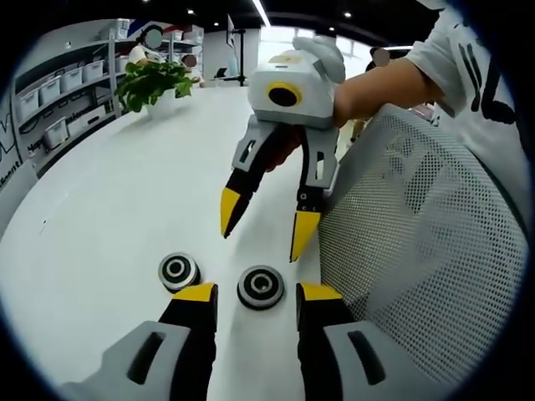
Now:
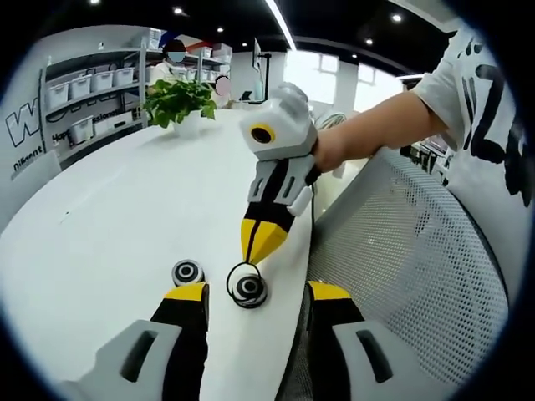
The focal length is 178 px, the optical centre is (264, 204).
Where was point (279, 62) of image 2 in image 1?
[253, 38]
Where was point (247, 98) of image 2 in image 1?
[222, 75]
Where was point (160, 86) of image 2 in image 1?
[131, 70]
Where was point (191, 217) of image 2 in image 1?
[174, 202]
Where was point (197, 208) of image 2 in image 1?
[180, 190]
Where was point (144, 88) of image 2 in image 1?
[115, 79]
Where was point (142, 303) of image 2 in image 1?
[133, 317]
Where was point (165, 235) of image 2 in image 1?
[146, 227]
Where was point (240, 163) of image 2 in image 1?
[222, 136]
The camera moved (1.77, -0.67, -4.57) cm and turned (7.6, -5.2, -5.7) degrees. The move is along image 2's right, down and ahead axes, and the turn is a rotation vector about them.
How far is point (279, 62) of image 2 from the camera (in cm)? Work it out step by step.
In image 1: (253, 38)
Lens distortion: too large to triangulate
Depth ≈ 410.3 cm
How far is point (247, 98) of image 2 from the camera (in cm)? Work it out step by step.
In image 1: (222, 75)
Lens distortion: too large to triangulate
Depth ≈ 186.1 cm
